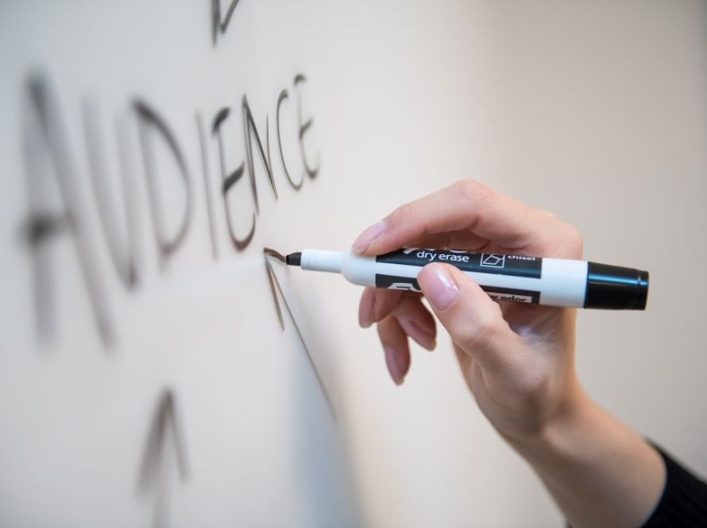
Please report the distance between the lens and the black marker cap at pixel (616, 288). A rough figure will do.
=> roughly 165 mm
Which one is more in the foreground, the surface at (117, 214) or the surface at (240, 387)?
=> the surface at (117, 214)
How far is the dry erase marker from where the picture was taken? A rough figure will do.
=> roughly 169 mm
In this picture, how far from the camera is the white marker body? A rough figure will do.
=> roughly 165 mm
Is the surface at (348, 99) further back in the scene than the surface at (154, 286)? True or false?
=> true
